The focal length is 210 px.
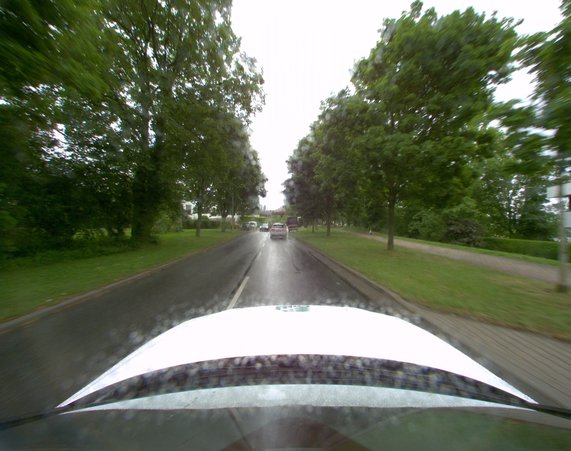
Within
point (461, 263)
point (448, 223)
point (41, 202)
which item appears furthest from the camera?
point (448, 223)

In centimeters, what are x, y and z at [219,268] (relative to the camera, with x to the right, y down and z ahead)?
(-254, 157, 774)

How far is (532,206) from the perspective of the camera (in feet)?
94.0

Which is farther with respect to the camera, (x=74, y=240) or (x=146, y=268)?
(x=74, y=240)

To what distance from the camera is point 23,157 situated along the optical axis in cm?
933

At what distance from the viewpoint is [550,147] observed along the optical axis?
4.59 metres

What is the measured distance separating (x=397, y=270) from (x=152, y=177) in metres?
13.3

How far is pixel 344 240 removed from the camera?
56.0 ft

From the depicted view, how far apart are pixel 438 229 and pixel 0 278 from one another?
2917 centimetres

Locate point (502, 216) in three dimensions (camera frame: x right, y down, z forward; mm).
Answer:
(28521, -1051, 28581)

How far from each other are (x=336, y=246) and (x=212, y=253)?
7123 millimetres

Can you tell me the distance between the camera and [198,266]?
812 cm

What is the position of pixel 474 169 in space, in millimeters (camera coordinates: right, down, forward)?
(8319, -2434, 9627)

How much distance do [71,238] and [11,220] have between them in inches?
275

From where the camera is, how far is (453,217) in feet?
73.4

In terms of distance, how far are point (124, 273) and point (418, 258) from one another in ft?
33.9

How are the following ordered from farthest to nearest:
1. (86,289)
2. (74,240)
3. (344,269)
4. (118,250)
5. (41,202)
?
1. (74,240)
2. (118,250)
3. (41,202)
4. (344,269)
5. (86,289)

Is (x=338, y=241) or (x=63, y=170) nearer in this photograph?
(x=63, y=170)

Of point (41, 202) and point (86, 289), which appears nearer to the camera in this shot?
point (86, 289)

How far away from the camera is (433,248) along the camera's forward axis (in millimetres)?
13656

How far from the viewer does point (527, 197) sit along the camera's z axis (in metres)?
27.5

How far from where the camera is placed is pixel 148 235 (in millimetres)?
13587

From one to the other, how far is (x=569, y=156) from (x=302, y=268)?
6.54 meters
